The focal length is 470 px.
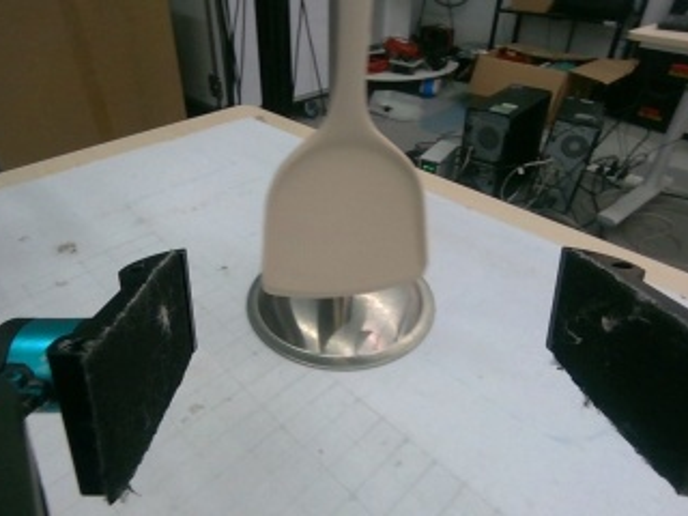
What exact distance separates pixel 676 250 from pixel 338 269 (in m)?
1.713

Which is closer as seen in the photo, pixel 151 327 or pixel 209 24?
pixel 151 327

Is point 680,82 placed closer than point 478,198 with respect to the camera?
No

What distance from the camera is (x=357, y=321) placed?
1.142 ft

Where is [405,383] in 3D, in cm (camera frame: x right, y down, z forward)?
(4.0, 8.2, 30.9)

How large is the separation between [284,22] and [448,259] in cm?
117.6

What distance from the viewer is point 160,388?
8.1cm

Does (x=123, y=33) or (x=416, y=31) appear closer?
(x=123, y=33)

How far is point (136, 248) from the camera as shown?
42.8 centimetres

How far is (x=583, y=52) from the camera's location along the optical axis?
9.208 feet

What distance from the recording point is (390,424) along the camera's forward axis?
283 millimetres

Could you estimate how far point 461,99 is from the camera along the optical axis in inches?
112.40

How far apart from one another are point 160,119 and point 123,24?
37.4 centimetres

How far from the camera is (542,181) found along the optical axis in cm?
170.1

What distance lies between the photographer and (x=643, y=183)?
5.800 ft

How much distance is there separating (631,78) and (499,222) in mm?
2494

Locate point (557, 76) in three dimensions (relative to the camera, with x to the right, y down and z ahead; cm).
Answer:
(101.6, -86.6, 226.2)
